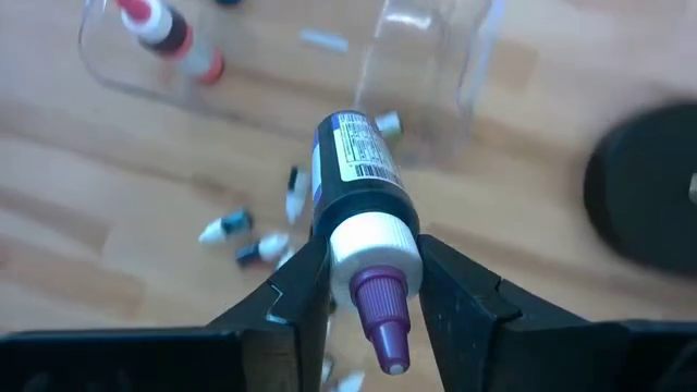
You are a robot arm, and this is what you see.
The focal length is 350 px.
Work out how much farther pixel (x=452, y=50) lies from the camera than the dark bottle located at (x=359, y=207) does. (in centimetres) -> Pixel (x=452, y=50) sits deeper in the scene than the dark bottle located at (x=359, y=207), by 21.5 cm.
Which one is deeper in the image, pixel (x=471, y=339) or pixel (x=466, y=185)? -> Between pixel (x=466, y=185) and pixel (x=471, y=339), the more distant from the lens is pixel (x=466, y=185).
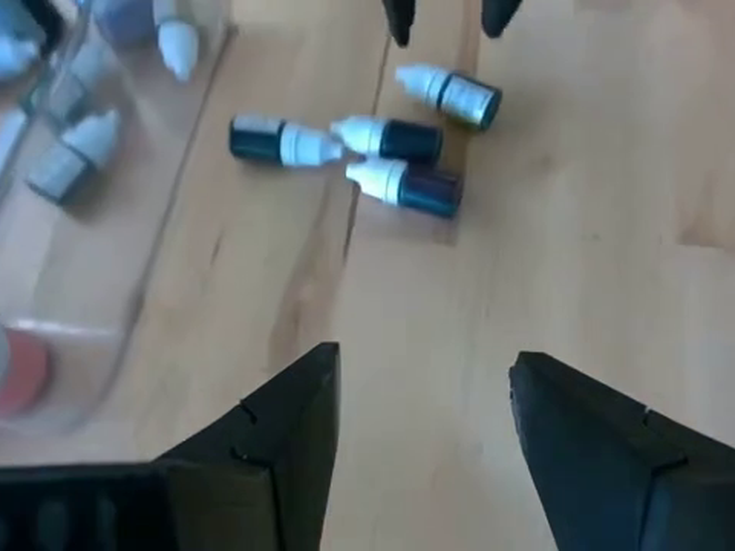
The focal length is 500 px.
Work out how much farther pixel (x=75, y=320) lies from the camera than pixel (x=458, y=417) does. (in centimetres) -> Pixel (x=75, y=320) sits deeper in the scene than pixel (x=458, y=417), by 2.8 cm.
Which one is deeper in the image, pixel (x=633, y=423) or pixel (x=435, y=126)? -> Between pixel (x=435, y=126) and pixel (x=633, y=423), the more distant from the lens is pixel (x=435, y=126).
